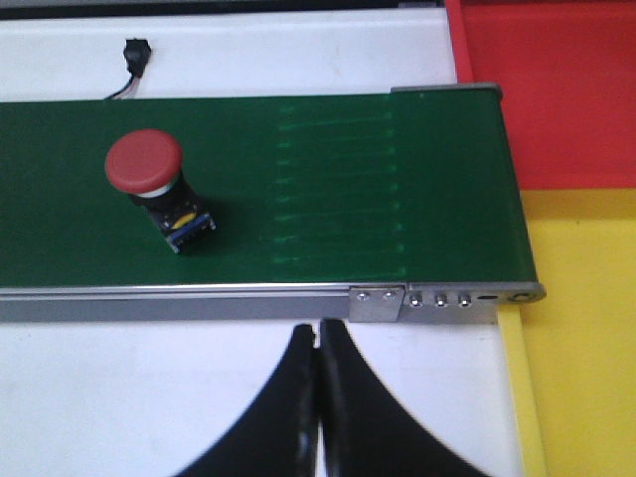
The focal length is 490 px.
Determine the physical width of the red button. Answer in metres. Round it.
0.04
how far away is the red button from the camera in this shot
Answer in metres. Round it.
0.25
